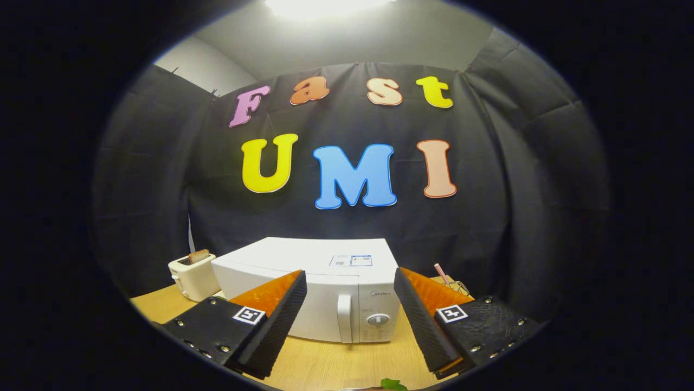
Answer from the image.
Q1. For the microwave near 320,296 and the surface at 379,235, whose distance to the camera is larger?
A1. the surface at 379,235

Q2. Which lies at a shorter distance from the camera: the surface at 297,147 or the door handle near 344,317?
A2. the door handle near 344,317

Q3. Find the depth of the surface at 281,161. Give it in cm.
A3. 69.9 cm

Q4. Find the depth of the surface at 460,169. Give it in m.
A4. 0.631 m

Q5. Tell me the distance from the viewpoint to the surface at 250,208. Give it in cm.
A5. 70.6 cm

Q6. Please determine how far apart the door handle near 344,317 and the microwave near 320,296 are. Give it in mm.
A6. 57 mm

